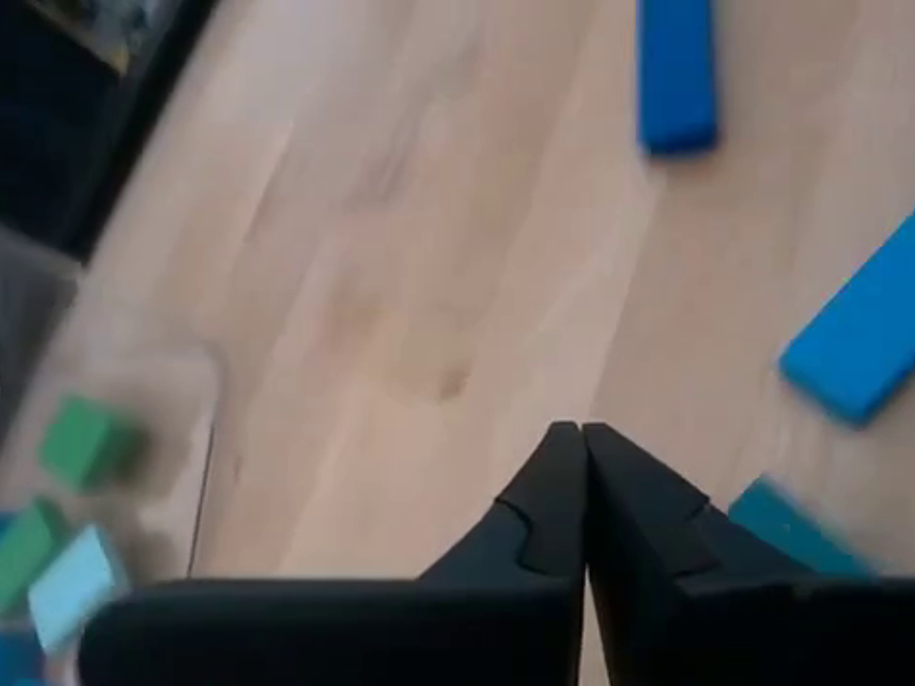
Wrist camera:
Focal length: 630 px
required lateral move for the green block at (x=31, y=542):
Left.
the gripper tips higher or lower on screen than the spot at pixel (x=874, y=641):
Higher.
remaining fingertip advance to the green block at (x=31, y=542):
10.7 centimetres.
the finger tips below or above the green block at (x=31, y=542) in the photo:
Above.
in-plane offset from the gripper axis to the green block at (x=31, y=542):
Left: 20.3 centimetres, down: 9.9 centimetres.
